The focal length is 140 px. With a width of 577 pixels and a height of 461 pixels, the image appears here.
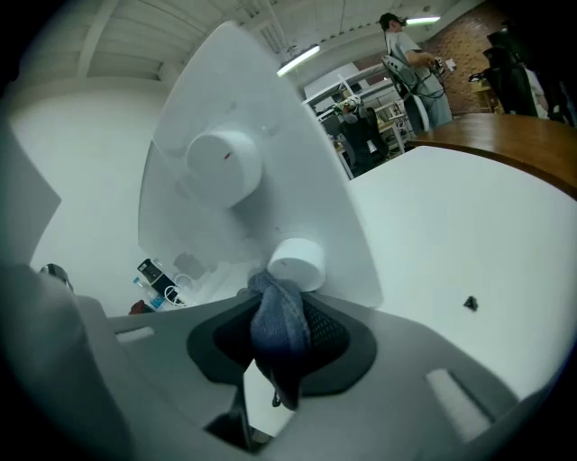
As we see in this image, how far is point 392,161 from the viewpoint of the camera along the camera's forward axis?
393 mm

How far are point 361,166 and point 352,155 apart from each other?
19.7 centimetres

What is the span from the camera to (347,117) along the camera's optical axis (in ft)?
3.89

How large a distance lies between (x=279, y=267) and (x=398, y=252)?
0.19 meters

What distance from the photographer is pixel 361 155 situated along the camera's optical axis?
5.006ft

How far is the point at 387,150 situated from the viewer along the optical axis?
1.38 m

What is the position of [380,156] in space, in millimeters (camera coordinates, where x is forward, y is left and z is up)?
(1413, -1176, 911)

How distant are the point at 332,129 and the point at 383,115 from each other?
1.17 metres

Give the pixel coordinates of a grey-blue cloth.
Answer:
(278, 323)

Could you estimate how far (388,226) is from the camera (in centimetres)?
22.3

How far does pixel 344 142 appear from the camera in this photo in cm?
151.6

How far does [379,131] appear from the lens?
4.213 ft

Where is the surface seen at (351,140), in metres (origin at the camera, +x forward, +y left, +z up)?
(1.438, -0.787, 1.099)

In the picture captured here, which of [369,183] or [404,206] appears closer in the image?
[404,206]

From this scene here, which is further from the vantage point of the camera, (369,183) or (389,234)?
(369,183)

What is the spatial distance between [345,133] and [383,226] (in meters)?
1.75

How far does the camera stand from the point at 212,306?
0.232ft
